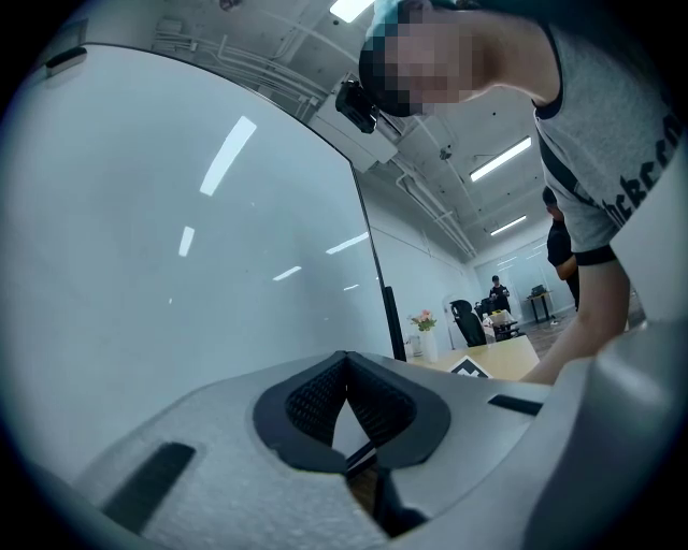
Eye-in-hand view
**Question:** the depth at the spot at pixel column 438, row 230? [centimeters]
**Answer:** 354.4 cm

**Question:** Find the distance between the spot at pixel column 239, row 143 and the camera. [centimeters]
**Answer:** 23.6 cm

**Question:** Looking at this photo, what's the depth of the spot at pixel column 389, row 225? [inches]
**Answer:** 82.9 in

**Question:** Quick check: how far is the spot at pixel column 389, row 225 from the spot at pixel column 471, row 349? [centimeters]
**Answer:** 170.7 cm

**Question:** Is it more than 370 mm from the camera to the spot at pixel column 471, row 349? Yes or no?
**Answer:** yes

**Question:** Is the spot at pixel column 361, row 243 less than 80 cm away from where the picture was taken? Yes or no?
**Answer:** yes

